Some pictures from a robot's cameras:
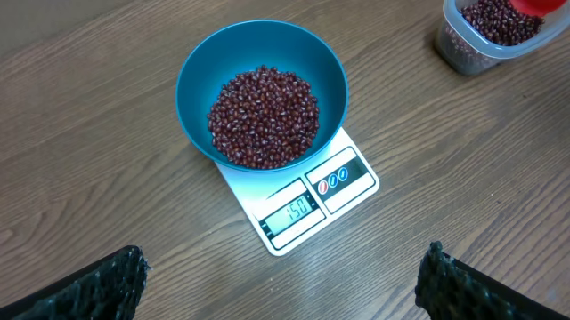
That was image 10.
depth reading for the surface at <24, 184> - 35.2 cm.
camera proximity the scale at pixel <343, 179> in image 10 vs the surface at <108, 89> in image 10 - The scale at pixel <343, 179> in image 10.
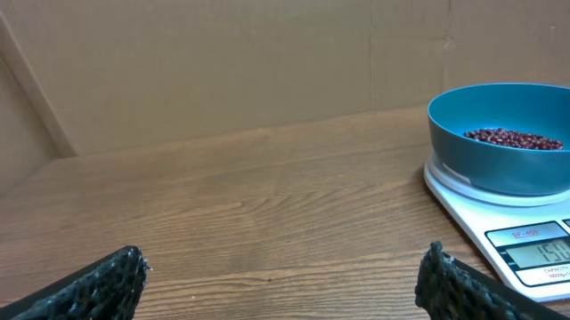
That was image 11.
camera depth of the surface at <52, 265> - 35.4 cm.
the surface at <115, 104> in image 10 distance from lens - 38.9 cm.
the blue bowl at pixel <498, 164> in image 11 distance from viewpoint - 25.7 cm.
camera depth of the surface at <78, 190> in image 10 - 35.0 cm.
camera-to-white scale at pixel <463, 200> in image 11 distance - 30.7 cm.
